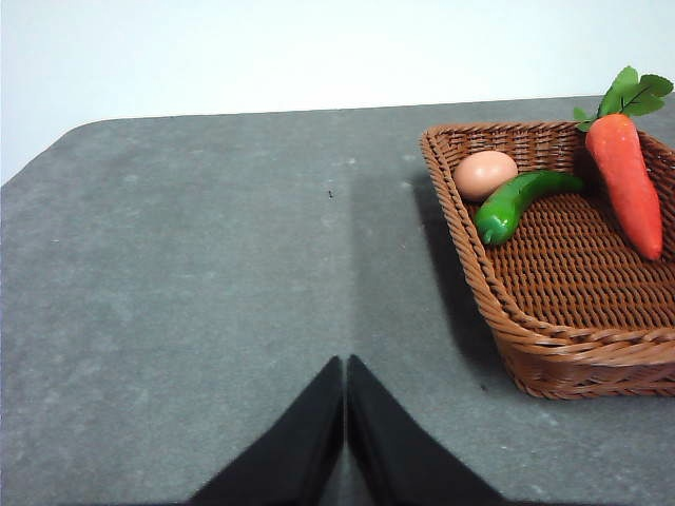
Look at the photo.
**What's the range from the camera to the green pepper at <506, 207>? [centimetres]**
Looks like 35.6 centimetres.

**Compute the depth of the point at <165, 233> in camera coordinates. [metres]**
It's about 0.419 metres away.

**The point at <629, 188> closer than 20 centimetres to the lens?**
No

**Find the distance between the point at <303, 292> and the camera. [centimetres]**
I'd say 34.5 centimetres.

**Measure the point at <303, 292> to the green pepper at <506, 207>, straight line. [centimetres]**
It comes to 16.3 centimetres.

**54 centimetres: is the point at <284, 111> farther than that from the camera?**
Yes

